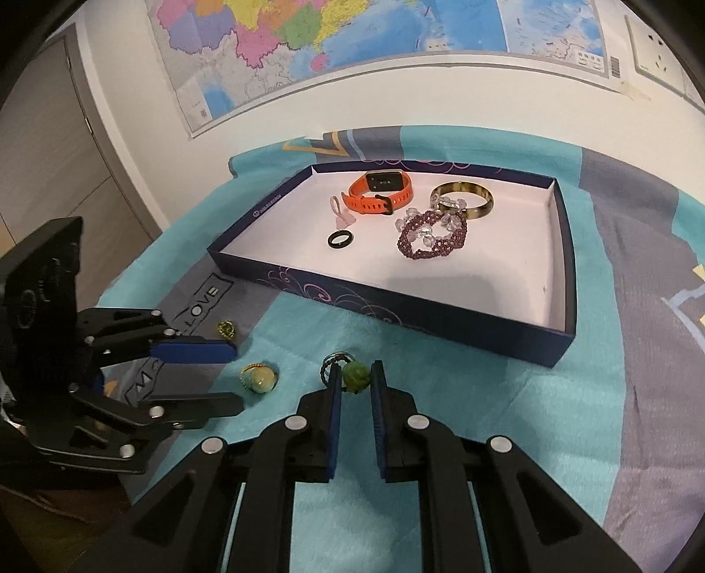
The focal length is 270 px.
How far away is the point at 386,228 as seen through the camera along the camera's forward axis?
231 mm

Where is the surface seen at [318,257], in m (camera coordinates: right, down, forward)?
(-0.030, -0.040, 0.227)

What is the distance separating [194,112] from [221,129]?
0.408ft

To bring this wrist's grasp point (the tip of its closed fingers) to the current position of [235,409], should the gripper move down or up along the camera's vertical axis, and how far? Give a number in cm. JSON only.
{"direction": "down", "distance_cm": 2.1}

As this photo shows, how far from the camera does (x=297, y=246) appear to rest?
24.7 cm

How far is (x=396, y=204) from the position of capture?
0.240 meters

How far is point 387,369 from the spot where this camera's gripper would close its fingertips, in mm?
25

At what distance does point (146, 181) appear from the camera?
3.114 ft

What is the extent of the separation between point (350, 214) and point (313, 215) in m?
0.051

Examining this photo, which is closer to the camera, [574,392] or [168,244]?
[574,392]

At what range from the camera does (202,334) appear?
8.05 inches

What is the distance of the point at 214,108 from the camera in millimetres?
449

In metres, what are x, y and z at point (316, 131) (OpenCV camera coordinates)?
(-0.066, -0.308, 0.406)

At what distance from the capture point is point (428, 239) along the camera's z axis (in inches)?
7.92

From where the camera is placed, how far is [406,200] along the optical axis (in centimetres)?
24.4

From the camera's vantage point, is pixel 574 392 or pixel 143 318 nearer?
pixel 574 392

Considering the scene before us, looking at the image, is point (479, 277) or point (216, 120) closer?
point (479, 277)

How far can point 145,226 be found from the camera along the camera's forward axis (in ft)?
3.470

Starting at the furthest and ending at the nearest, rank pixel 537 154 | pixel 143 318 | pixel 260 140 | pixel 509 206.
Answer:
pixel 260 140 → pixel 537 154 → pixel 509 206 → pixel 143 318

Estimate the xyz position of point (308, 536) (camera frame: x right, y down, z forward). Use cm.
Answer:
(-2.2, 11.1, 9.3)

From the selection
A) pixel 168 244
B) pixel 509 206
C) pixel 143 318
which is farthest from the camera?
pixel 168 244

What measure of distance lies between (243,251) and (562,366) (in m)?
0.289

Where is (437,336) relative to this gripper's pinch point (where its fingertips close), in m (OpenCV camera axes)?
(0.047, -0.019, 0.019)

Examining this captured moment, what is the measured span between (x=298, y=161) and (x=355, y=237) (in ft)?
1.047

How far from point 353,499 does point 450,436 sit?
68 millimetres

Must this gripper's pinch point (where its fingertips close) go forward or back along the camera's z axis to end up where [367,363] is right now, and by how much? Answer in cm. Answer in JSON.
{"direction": "forward", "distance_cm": 2.3}

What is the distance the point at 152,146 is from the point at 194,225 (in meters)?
0.769
